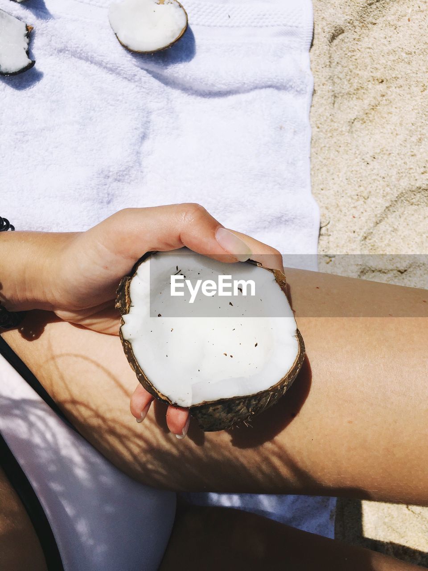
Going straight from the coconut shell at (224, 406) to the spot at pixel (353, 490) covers 10.5 centimetres.
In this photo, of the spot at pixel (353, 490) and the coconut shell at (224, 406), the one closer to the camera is the coconut shell at (224, 406).
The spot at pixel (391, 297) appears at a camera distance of 33.2 centimetres.
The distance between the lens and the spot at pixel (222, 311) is 32.3 centimetres.
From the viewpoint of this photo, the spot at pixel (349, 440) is 30.5 centimetres away.
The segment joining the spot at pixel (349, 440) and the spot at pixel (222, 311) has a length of 9.8 centimetres.
